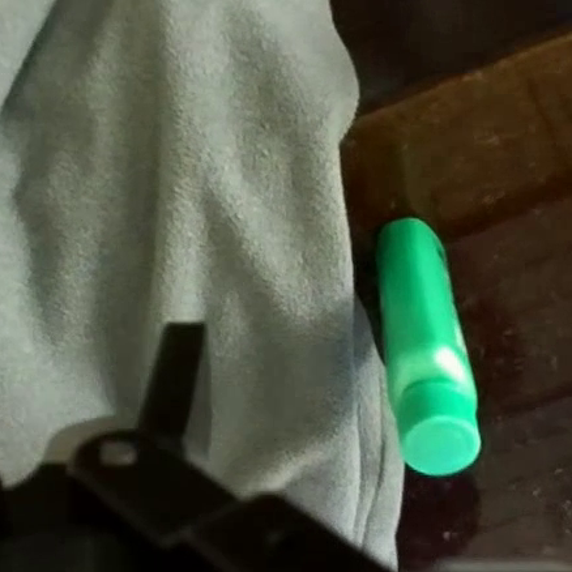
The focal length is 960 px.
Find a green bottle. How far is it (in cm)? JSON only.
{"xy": [422, 323], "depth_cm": 28.6}
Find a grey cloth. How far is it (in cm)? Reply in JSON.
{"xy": [77, 178], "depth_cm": 31.9}
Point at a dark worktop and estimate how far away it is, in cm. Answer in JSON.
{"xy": [566, 295], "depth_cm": 35.5}
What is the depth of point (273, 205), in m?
0.306
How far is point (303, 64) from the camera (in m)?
0.314
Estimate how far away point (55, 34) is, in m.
0.339
